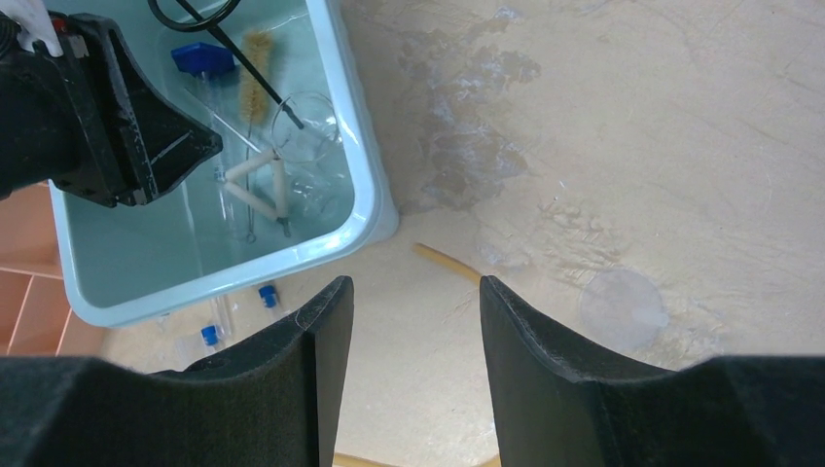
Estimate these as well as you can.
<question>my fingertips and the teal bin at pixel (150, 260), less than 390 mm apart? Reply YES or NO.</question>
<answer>YES</answer>
